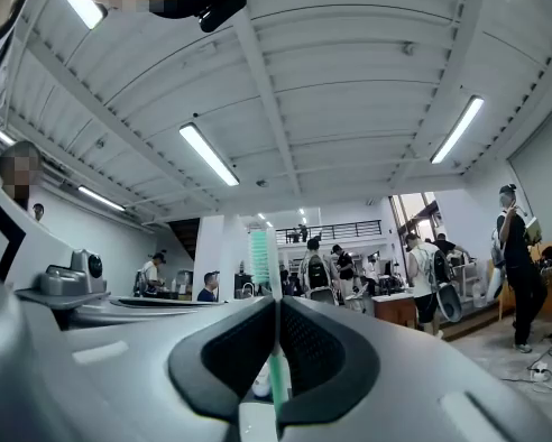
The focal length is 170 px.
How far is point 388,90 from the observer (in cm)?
130.6

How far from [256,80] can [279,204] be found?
2.46m

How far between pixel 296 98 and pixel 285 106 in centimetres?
15.5

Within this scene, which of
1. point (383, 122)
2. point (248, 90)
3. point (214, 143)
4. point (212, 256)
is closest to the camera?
point (248, 90)

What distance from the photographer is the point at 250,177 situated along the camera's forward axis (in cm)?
300.0

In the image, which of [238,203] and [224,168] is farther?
[238,203]

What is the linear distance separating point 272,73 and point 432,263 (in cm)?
262.1

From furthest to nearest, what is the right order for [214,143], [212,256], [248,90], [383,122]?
[212,256] > [214,143] > [383,122] > [248,90]

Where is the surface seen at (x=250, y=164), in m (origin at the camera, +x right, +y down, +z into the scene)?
(-0.410, -0.912, 2.633)

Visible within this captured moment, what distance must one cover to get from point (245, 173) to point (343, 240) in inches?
168.15

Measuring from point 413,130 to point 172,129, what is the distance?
3.24 m

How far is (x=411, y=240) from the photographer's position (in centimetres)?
183.8

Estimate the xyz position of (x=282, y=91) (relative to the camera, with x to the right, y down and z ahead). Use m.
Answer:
(0.055, -1.322, 1.471)

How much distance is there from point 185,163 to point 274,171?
1.49 metres

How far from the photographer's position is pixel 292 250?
5.80m

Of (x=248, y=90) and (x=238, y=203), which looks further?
(x=238, y=203)

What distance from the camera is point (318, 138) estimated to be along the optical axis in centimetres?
208.7

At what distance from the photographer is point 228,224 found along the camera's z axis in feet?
12.55

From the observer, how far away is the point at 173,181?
8.811 feet

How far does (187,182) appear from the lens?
2.95 meters

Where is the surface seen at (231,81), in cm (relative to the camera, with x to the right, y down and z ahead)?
(-44.5, -136.4, 134.9)

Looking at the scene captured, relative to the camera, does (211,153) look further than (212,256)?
No

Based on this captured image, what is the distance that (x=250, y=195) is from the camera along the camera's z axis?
143.10 inches
